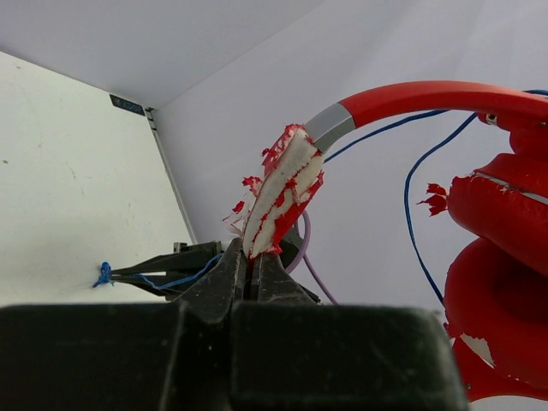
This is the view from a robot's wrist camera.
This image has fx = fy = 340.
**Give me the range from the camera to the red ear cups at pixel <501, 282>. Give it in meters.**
0.155

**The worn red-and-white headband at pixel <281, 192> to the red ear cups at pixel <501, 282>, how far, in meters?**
0.119

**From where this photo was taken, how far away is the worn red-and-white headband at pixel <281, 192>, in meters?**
0.114

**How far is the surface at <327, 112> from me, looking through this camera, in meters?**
0.110

